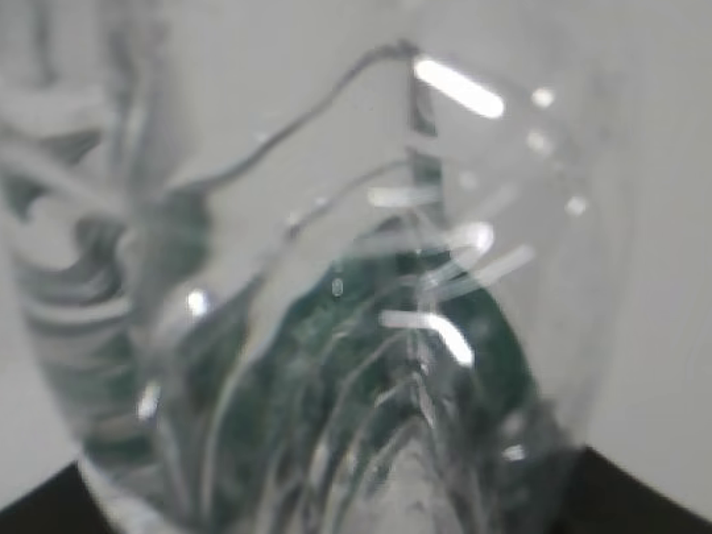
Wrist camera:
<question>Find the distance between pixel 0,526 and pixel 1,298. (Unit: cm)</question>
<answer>The distance is about 19.1 cm.</answer>
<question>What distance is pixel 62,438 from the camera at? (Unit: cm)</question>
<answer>About 26.9 cm.</answer>
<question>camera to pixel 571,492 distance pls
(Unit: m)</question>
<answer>About 0.075 m from the camera.</answer>
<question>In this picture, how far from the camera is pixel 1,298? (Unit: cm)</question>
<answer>About 23.4 cm.</answer>
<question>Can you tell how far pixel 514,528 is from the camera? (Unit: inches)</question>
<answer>Around 3.2 in.</answer>
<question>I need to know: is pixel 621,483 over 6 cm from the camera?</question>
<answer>Yes.</answer>
